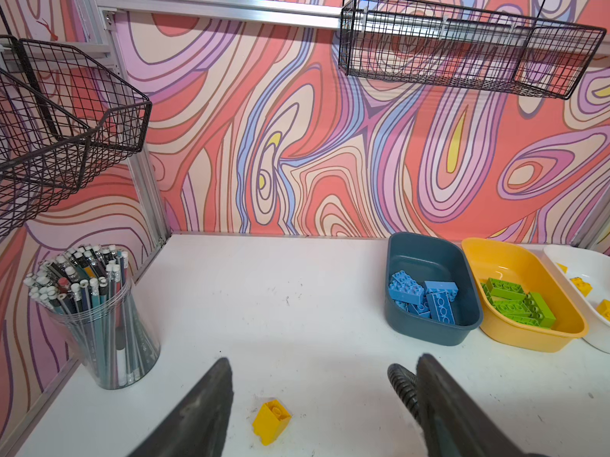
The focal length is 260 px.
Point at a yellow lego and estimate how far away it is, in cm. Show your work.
Location: (273, 417)
Opposite edges: (259, 411), (280, 432)
Apparent size = sqrt((280 - 259)**2 + (432 - 411)**2) = 30 px
Actual size ~ 3.7 cm
Depth = focal length * actual size / apparent size = 260 * 3.7 / 30 = 32.1 cm
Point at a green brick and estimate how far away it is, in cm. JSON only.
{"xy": [502, 289], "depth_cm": 54.4}
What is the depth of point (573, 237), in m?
0.775
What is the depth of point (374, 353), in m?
0.438
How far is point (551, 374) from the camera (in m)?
0.428
